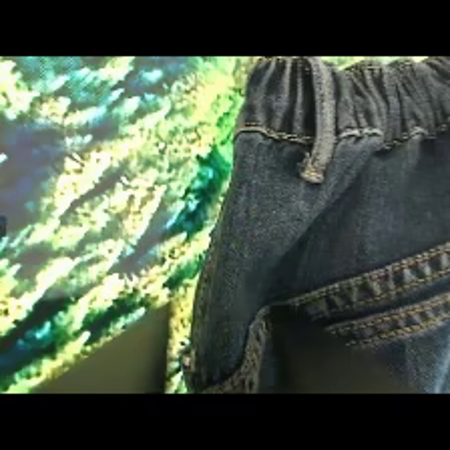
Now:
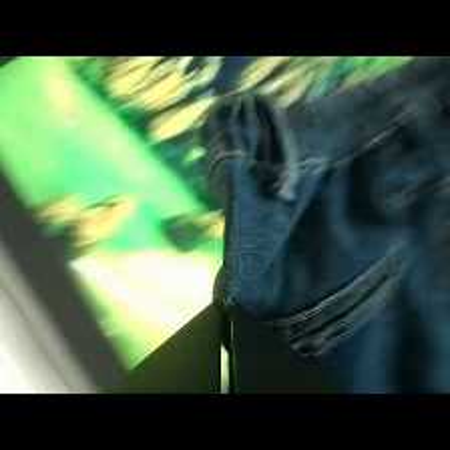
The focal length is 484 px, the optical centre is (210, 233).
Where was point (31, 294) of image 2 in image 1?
out of view
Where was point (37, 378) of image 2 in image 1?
out of view
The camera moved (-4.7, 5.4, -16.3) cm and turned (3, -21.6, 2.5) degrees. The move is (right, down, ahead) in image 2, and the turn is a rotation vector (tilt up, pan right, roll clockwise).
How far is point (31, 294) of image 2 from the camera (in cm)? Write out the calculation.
Match in image 1: out of view, so can't triangulate
Depth: about 30.3 cm
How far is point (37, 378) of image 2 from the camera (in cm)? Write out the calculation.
Match in image 1: out of view, so can't triangulate
Depth: about 29.4 cm
